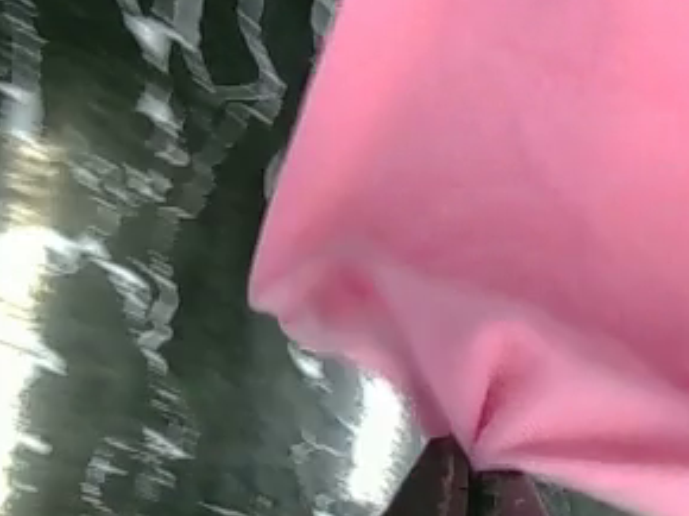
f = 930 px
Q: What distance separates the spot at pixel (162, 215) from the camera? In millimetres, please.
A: Roughly 289 millimetres.
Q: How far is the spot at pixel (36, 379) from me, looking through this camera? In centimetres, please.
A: Roughly 29.0 centimetres.
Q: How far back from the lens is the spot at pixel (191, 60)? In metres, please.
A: Roughly 0.285 metres.
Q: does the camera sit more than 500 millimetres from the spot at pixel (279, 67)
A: No.
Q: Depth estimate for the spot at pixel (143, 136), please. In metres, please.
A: Roughly 0.286 metres.
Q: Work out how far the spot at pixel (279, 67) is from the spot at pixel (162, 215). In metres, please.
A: Roughly 0.056 metres.
